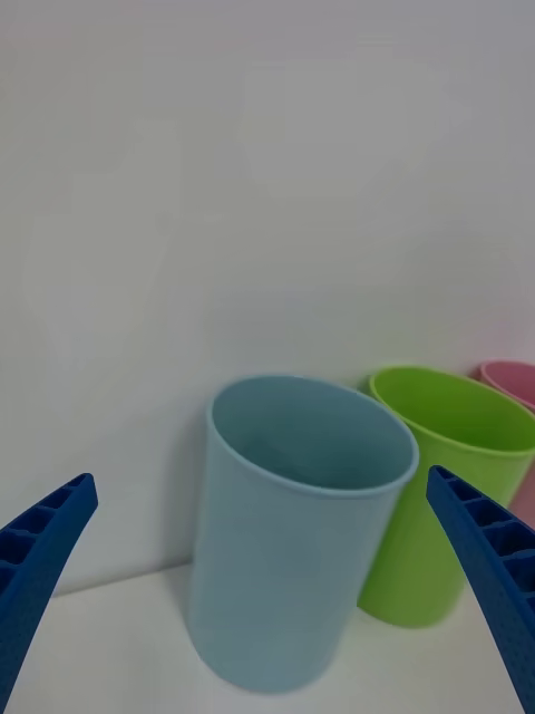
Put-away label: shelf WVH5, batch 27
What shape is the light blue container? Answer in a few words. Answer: Like a round, open-topped cup
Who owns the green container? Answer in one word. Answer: Unknown
Which sits in front relative to the camera, the point at x=123, y=591 or the light blue bin near x=294, y=524? Answer: The light blue bin near x=294, y=524
What distance is the point at x=106, y=367 from the camera at? Answer: Around 34.4 centimetres
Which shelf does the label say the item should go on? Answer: The label says it should go on shelf WVH5.
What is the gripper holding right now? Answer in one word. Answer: Nothing
